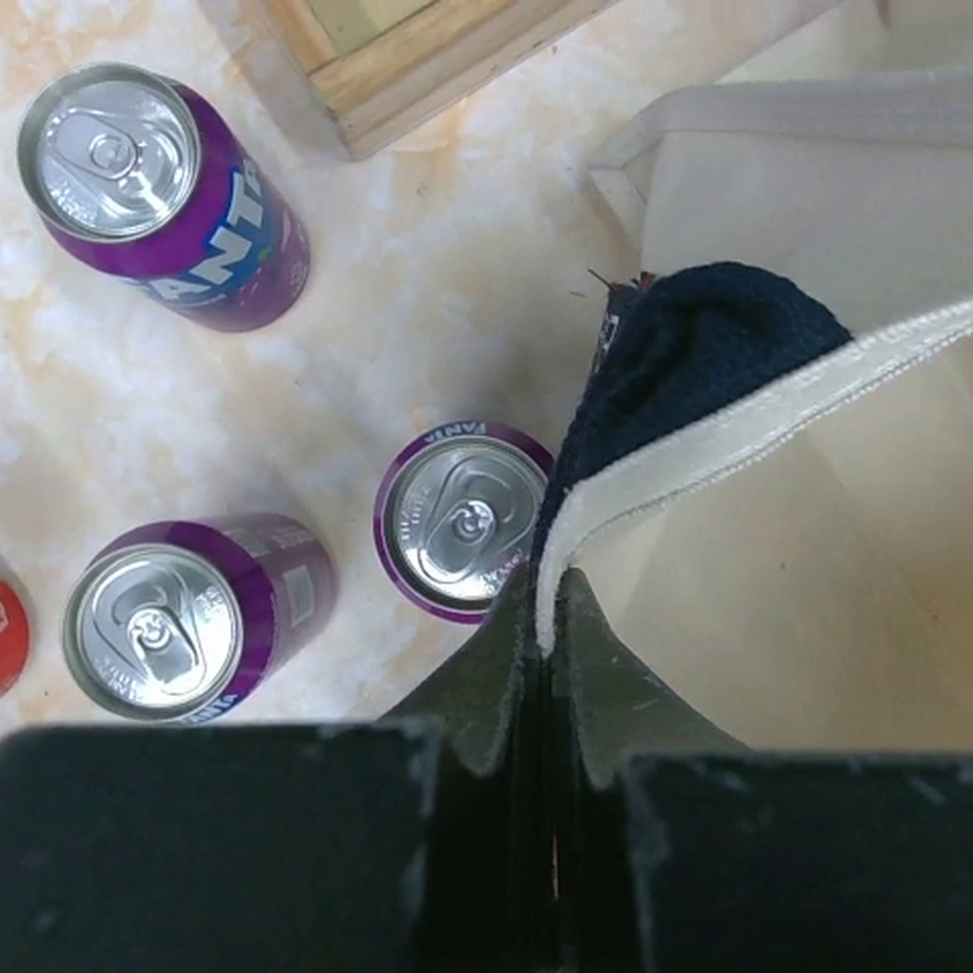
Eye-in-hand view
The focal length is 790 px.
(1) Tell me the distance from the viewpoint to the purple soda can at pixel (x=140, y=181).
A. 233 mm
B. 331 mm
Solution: A
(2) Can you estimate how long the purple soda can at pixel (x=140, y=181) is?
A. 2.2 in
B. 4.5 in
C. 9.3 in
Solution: B
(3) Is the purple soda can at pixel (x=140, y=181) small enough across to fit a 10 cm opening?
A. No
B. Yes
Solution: B
